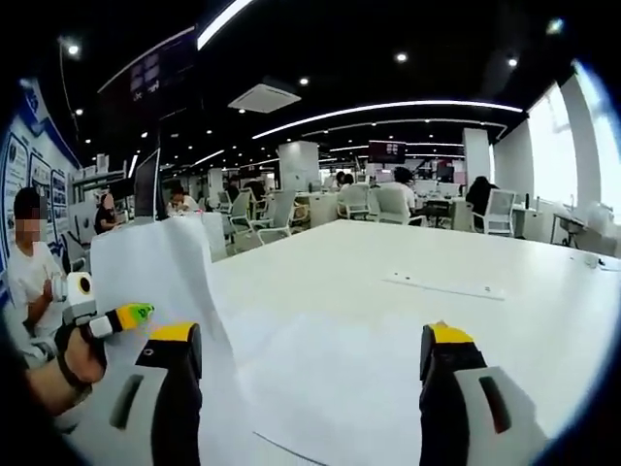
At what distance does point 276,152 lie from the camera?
5040mm

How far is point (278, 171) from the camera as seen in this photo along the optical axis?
5.031 m

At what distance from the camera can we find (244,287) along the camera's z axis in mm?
429

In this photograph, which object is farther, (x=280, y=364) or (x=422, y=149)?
(x=422, y=149)

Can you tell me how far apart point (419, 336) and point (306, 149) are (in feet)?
17.035

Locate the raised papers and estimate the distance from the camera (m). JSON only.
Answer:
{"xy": [160, 262], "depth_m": 0.198}

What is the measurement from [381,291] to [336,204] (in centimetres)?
354.8

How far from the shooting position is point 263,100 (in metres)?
2.833

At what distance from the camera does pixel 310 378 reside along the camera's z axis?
7.81 inches

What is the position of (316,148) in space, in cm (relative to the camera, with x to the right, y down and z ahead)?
(15.5, -225.0, 492.4)

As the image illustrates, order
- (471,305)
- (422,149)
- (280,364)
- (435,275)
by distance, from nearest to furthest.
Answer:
(280,364), (471,305), (435,275), (422,149)

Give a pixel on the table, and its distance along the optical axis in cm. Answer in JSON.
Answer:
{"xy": [408, 262], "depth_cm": 50.6}

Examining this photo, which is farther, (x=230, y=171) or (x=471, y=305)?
(x=230, y=171)

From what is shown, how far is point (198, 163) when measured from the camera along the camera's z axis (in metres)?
4.784

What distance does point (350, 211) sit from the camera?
3627 mm

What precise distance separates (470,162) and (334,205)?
153.59 inches

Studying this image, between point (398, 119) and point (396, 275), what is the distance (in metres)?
5.246

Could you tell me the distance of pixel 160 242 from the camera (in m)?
0.203

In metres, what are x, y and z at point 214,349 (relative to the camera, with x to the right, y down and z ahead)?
(-0.107, 0.127, 0.184)
